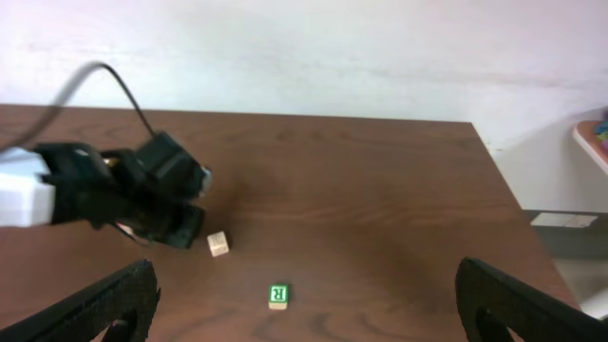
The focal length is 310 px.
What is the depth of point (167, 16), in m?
0.70
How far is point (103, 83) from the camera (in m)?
0.81
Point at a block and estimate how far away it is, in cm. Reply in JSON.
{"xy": [279, 291], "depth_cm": 51.2}
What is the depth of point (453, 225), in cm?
65.0
